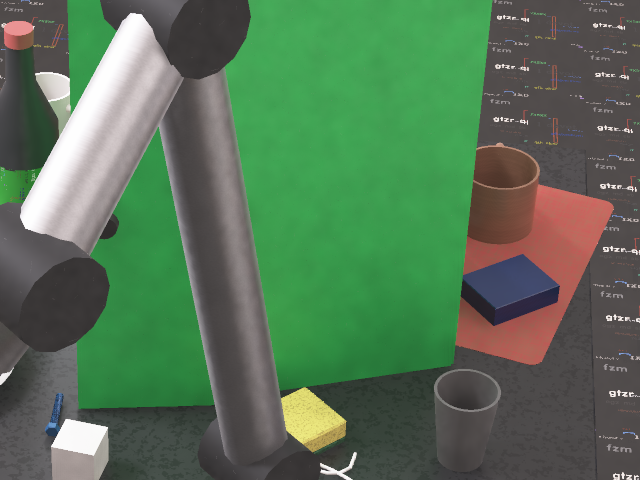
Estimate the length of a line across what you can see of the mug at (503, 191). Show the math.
Real size ≈ 11.7 cm
Edge pixels: (498, 243), (509, 147)
Size in the image = √((509 - 498)² + (243 - 147)²) = 97 px
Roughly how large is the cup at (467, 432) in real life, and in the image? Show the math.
Real size ≈ 10.1 cm
Edge pixels: (467, 369), (467, 471)
Size in the image = 471 - 369 = 102 px
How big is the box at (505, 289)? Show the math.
Real size ≈ 9.2 cm
Edge pixels: (470, 303), (546, 275)
Size in the image = √((546 - 470)² + (303 - 275)²) = 81 px
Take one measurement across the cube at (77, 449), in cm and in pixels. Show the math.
Real size ≈ 5.7 cm
Edge pixels: (51, 449), (107, 449)
Size in the image = 107 - 51 = 56 px
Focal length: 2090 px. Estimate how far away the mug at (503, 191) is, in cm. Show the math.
Distance from the camera = focal length · real size / size in the image = 2090 · 11.7 / 97 = 252.1 cm
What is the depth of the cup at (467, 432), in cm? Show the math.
Distance from the camera = focal length · real size / size in the image = 2090 · 10.1 / 102 = 207.0 cm
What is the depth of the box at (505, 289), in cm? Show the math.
Distance from the camera = focal length · real size / size in the image = 2090 · 9.2 / 81 = 237.4 cm
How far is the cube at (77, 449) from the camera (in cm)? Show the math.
Distance from the camera = focal length · real size / size in the image = 2090 · 5.7 / 56 = 212.7 cm
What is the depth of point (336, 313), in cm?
213.0
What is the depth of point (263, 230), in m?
2.043
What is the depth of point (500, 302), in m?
2.269
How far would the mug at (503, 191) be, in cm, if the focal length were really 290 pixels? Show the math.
Distance from the camera = focal length · real size / size in the image = 290 · 11.7 / 97 = 35.0 cm
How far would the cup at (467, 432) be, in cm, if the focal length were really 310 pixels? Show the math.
Distance from the camera = focal length · real size / size in the image = 310 · 10.1 / 102 = 30.7 cm
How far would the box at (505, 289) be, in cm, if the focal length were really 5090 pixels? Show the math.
Distance from the camera = focal length · real size / size in the image = 5090 · 9.2 / 81 = 578.1 cm
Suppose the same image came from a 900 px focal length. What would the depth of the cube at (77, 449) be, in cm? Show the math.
Distance from the camera = focal length · real size / size in the image = 900 · 5.7 / 56 = 91.6 cm
